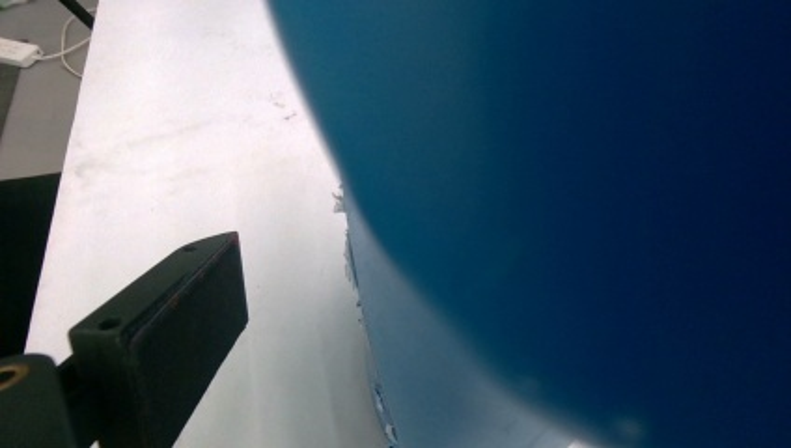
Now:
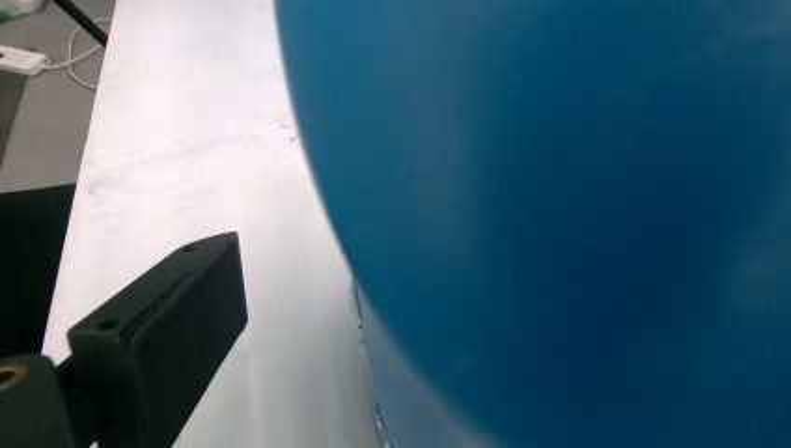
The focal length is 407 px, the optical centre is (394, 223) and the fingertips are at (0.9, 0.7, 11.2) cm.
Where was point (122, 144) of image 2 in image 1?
[110, 125]
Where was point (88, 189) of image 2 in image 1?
[75, 171]
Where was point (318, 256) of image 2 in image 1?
[314, 237]
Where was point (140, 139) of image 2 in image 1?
[129, 119]
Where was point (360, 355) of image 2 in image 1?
[359, 335]
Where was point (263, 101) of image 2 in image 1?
[256, 80]
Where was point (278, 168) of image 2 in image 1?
[273, 148]
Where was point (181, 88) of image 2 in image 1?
[171, 67]
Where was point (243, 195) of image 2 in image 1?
[237, 176]
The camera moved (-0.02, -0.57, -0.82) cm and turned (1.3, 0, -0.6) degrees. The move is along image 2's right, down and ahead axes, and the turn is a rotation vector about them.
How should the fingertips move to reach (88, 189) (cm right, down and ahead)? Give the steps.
Match in image 1: (75, 171)
Lens distortion: small
With the camera's turn undone = (75, 171) rotated by (-1.3, 0, 0.6) degrees = (76, 177)
Disparity in x = 76 - 88 = -12 px
Pixels from centre = 76 - 394 = -318 px
Depth = (focal length * move right - pixels from centre * move ahead) / disparity = (407 * (-0.02) - (-318) * (-0.82)) / (-12) = (-8.14 - 260.76) / (-12) = -268.9 / (-12) = 22.4 cm
Right of the camera ~ -17.0 cm
Down from the camera ~ -1.9 cm
From the fingertips = (right, down, depth) - fingertips = (-17.0, -1.9, 22.4) - (0.9, 0.7, 11.2) = (-17.9, -2.6, 11.2) cm
Is that point where the fingertips would close? no
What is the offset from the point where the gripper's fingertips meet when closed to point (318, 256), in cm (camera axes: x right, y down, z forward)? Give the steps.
Match in image 1: (314, 237)
Lens distortion: small
With the camera's turn undone = (314, 237) rotated by (-1.3, 0, 0.6) degrees = (314, 245)
Disparity in y = 245 - 256 = -11 px
Pixels from centre = 245 - 223 = 22 px
Depth = (focal length * move down - pixels from centre * move ahead) / disparity = (407 * (-0.57) - 22 * (-0.82)) / (-11) = (-231.99 - (-18.04)) / (-11) = -213.95 / (-11) = 19.4 cm
Right of the camera = (x - centre x) * depth / focal length = (318 - 394) * 19.4 / 407 = -3.6 cm
Down from the camera = (y - centre y) * depth / focal length = (256 - 223) * 19.4 / 407 = 1.6 cm
From the fingertips = (right, down, depth) - fingertips = (-3.6, 1.6, 19.4) - (0.9, 0.7, 11.2) = (-4.5, 0.9, 8.2) cm
Is that point where the fingertips would close? no
